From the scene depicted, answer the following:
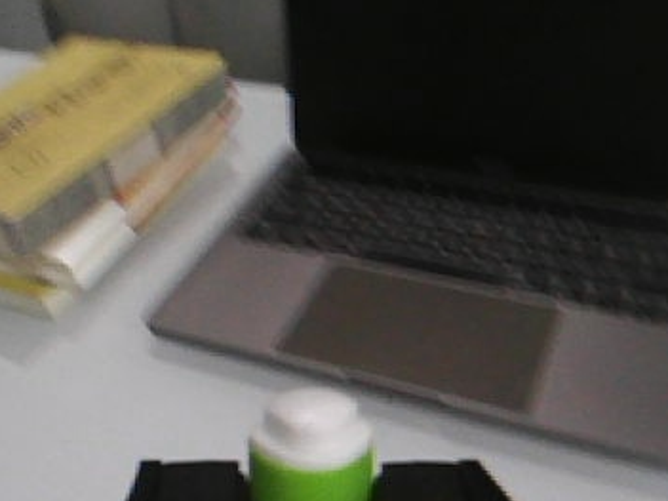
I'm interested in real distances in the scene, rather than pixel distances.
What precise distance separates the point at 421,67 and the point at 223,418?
27.2 cm

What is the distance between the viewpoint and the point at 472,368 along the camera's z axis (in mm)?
477

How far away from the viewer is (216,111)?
0.66 metres

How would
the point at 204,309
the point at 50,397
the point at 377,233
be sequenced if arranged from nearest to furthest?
1. the point at 50,397
2. the point at 204,309
3. the point at 377,233

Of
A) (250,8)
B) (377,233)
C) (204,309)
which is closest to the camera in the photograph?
(204,309)

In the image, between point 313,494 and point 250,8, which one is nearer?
point 313,494

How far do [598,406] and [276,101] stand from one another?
40.2 cm

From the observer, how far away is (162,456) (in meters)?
0.46

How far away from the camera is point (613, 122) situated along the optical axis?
22.82 inches

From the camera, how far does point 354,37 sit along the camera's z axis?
0.62 m

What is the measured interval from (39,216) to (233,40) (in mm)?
585

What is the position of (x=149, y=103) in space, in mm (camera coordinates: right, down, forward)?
(-121, -96, 612)

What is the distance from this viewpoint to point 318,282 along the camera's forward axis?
546 mm

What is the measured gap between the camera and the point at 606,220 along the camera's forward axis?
57.4 centimetres

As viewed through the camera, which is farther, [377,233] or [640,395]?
[377,233]

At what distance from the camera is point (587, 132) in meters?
0.59

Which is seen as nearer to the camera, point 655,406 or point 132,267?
point 655,406

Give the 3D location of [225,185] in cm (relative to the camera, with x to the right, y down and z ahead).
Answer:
(-7.7, -4.6, 66.1)

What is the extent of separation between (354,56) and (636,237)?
8.46 inches

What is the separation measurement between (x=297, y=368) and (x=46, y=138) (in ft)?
0.76

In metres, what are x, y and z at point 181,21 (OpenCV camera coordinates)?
(-0.172, -0.256, 1.059)

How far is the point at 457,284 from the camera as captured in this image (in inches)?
21.04

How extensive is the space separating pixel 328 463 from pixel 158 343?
0.43 metres
